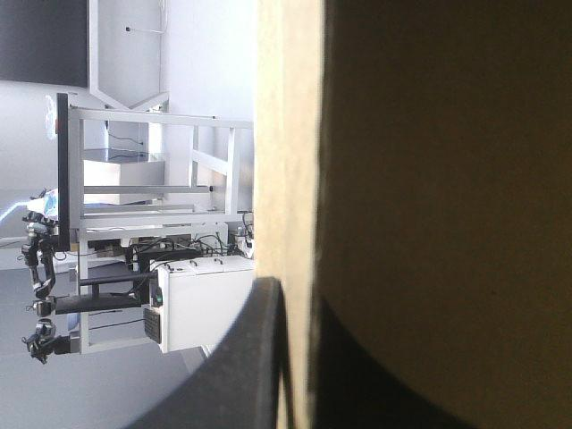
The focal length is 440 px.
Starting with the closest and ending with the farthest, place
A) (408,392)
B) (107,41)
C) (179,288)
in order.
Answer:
(408,392), (179,288), (107,41)

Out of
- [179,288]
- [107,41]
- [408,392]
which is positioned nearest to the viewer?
[408,392]

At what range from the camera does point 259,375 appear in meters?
0.07

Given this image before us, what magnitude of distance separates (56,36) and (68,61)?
0.19m

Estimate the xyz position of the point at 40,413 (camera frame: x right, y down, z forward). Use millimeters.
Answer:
(-1415, 1295, 2611)

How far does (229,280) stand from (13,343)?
169.0cm

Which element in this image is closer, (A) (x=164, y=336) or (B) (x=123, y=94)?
(A) (x=164, y=336)

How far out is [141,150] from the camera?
3740 millimetres

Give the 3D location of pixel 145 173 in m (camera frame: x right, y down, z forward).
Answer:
(-1.082, -0.147, 3.493)

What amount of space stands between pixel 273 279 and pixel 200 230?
260.7 centimetres

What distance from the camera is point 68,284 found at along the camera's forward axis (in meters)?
2.57

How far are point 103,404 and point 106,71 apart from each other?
2383 mm

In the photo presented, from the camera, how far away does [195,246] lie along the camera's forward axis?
2710 millimetres

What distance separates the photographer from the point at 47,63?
3421 mm

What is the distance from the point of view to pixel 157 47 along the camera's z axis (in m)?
3.64

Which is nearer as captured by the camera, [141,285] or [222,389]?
[222,389]

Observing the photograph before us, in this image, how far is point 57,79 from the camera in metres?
3.47

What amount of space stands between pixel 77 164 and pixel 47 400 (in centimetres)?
153.6

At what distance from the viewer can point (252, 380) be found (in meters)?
0.07

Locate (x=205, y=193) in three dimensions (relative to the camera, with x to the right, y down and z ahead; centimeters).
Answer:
(-52.9, 0.7, 301.8)

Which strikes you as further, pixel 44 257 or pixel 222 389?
pixel 44 257

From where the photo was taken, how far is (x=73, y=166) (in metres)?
2.17

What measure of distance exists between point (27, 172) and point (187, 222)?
67.31 inches
